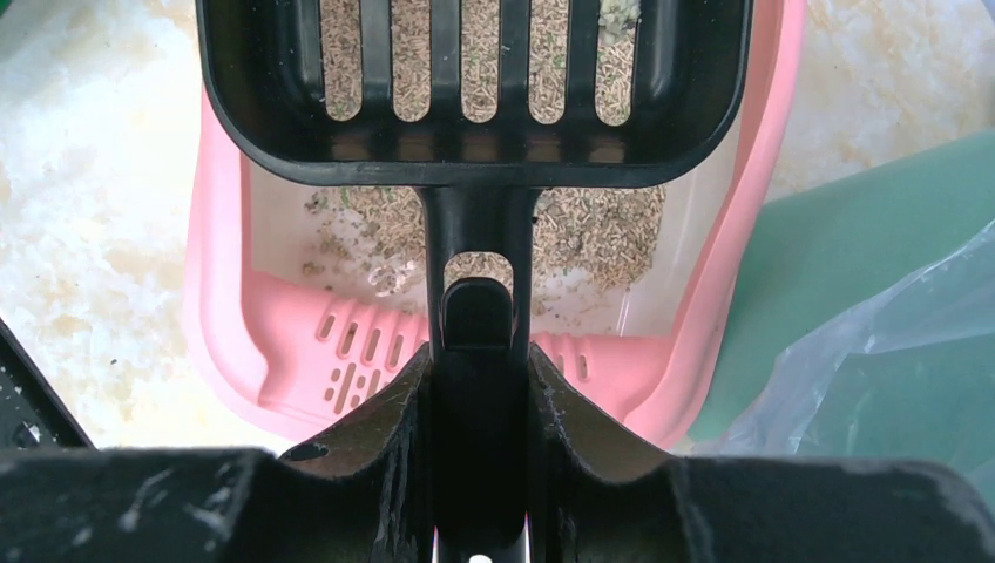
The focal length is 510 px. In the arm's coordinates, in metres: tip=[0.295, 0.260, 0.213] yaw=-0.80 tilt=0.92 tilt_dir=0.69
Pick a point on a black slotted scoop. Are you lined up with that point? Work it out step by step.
Black slotted scoop: at (481, 167)
Spot straight below the gripper: (484, 354)
Error right in the image: about -0.006 m
Error up in the image: about 0.041 m
Image right, in the arm's axes = (cos(yaw), sin(yaw)) = (cos(-0.80), sin(-0.80)) = (0.697, -0.717)
Image up, in the arm's axes = (-sin(yaw), cos(yaw)) = (0.717, 0.697)
Move = error right * image right + error up * image up = -0.006 * (0.697, -0.717) + 0.041 * (0.717, 0.697) = (0.025, 0.033) m
New position = tip + move = (0.295, 0.260) + (0.025, 0.033) = (0.320, 0.293) m
Distance to move = sqrt(0.025^2 + 0.033^2) = 0.041 m
Lined up (within 0.02 m)? 0.041 >= 0.02, so no
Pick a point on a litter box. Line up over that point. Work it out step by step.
Litter box: at (298, 346)
Spot straight below the gripper: (484, 354)
Error right in the image: about -0.081 m
Error up in the image: about -0.005 m
Image right, in the arm's axes = (cos(yaw), sin(yaw)) = (cos(-0.80), sin(-0.80)) = (0.697, -0.717)
Image up, in the arm's axes = (-sin(yaw), cos(yaw)) = (0.717, 0.697)
Move = error right * image right + error up * image up = -0.081 * (0.697, -0.717) + (-0.005) * (0.717, 0.697) = (-0.060, 0.055) m
New position = tip + move = (0.295, 0.260) + (-0.060, 0.055) = (0.235, 0.315) m
Distance to move = sqrt((-0.060)^2 + 0.055^2) = 0.081 m
Already lined up (within 0.02 m)? 0.081 >= 0.02, so no
